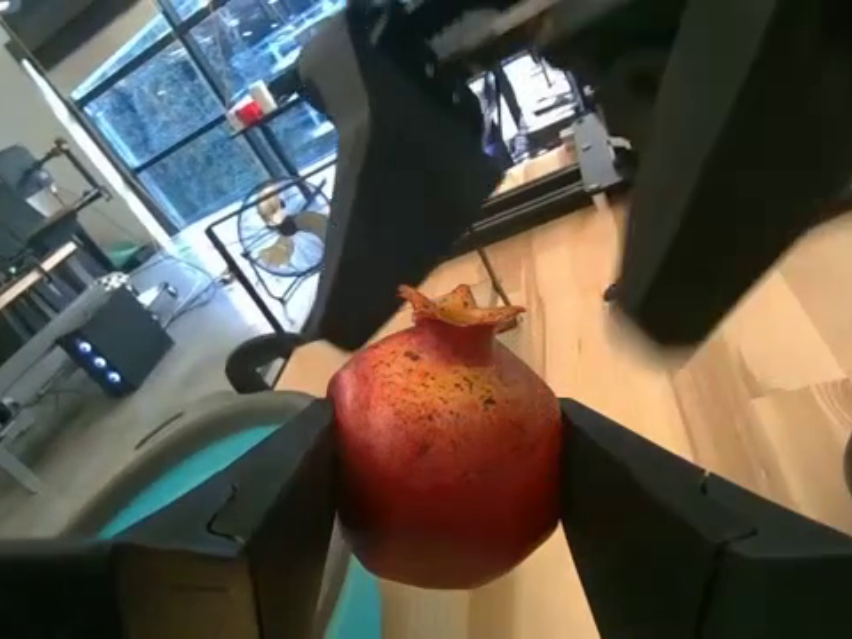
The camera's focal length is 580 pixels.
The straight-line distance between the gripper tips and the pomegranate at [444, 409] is 19 mm.
